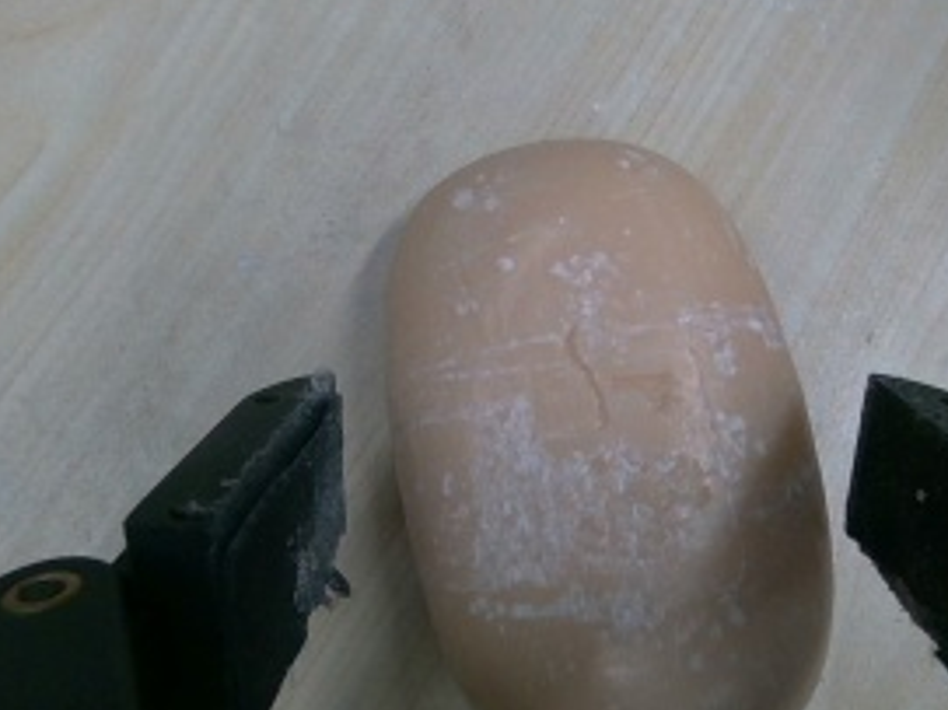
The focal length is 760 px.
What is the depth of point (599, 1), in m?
0.139
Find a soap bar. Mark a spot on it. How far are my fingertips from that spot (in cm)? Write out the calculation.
Where the fingertips would meet: at (596, 425), depth ≈ 11.4 cm
Soap bar: at (610, 487), depth ≈ 9.8 cm
Forward = object depth - fingertip depth = 9.8 - 11.4 = -1.6 cm
Right of the fingertips ≈ 0.0 cm
Down from the fingertips ≈ 0.7 cm
Total distance = √(forward² + right² + down²) = √((-1.6)² + 0.0² + 0.7²) = 1.7 cm
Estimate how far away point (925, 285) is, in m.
0.135
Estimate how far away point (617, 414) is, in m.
0.099
